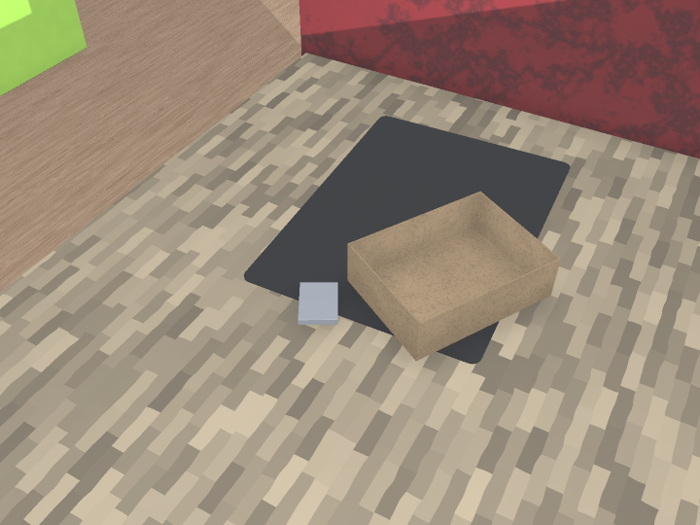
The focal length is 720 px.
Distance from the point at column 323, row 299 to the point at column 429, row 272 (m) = 0.164
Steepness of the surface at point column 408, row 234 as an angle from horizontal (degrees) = 90
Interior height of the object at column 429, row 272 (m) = 0.069
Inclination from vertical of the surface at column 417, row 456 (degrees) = 90
